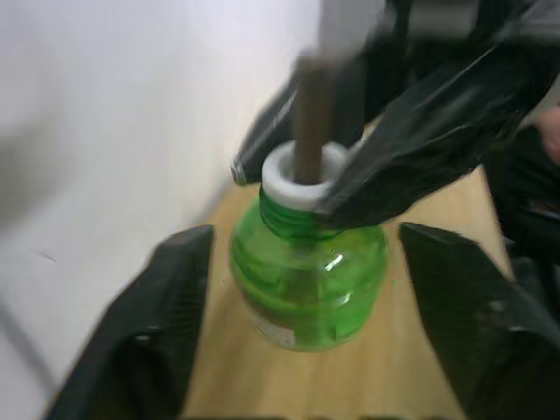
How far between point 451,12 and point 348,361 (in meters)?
0.218

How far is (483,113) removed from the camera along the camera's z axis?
0.077 m

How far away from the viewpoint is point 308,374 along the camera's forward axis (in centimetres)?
23.2

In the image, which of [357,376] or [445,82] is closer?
[445,82]

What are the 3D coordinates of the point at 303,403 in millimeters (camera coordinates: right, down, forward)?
(17, 126, 218)

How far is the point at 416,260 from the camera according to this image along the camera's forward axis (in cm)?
8.2

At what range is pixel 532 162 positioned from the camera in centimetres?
83.9

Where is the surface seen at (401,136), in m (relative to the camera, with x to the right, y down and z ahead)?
(0.027, -0.015, 0.075)

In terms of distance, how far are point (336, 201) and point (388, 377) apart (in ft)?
0.666

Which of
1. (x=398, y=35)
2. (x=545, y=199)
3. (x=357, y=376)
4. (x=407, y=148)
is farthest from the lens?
(x=545, y=199)

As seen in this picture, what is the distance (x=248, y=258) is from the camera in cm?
8.9

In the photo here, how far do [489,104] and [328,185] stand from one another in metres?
0.041

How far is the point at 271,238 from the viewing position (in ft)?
0.282

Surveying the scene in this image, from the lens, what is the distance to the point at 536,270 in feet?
2.814

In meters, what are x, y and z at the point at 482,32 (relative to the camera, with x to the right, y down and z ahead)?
(0.052, -0.044, 0.086)

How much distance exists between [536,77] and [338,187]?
0.053m

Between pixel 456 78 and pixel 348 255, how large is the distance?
0.051 meters

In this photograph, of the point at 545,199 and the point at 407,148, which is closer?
the point at 407,148

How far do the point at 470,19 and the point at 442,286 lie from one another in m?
0.069

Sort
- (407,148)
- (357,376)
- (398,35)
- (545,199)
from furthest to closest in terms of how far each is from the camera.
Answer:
(545,199), (357,376), (398,35), (407,148)

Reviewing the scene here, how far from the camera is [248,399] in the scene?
0.722ft

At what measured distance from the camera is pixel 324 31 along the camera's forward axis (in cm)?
73.0

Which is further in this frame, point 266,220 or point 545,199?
point 545,199
